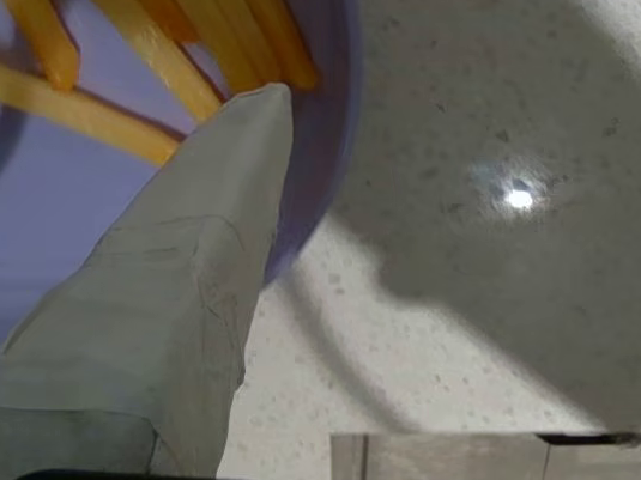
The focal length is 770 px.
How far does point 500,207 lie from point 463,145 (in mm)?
25

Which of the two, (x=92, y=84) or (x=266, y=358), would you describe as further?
(x=266, y=358)

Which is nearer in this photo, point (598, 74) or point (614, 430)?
point (598, 74)

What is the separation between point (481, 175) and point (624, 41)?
5.7 centimetres

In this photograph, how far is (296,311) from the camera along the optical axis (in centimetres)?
26.0

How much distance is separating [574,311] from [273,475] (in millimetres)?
131

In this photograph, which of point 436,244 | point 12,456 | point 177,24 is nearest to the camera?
point 12,456

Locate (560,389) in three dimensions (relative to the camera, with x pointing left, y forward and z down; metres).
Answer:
(-0.086, 0.271, 0.054)

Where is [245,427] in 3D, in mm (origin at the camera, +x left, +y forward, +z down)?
(25, 292, 66)

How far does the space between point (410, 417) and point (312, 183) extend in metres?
0.117

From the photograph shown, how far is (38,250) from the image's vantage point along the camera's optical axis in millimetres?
238

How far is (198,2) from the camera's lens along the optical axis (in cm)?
19.0

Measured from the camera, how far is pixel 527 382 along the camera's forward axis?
10.65 inches

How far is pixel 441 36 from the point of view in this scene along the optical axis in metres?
0.202

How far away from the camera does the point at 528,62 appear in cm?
20.3

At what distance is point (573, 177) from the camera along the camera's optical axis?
0.221 metres

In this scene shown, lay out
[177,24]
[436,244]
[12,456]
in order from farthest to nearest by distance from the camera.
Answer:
[436,244] → [177,24] → [12,456]

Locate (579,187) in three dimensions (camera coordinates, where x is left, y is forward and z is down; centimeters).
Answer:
(-7.8, 22.3, -1.6)

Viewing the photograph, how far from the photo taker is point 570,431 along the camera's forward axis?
284mm

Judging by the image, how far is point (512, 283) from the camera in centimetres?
24.6

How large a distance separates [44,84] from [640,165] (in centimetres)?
16.5
